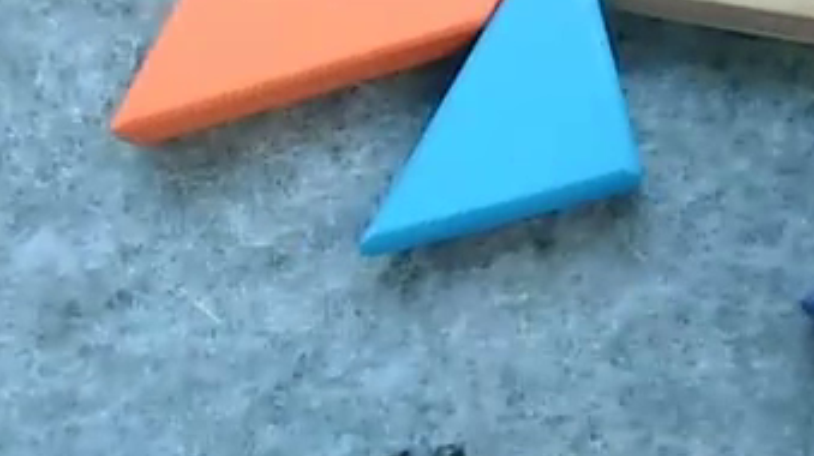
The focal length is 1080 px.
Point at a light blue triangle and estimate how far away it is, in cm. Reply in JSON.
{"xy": [531, 138], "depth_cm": 12.6}
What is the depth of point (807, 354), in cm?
12.8
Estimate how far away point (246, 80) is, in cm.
13.1
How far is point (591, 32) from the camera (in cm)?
12.5
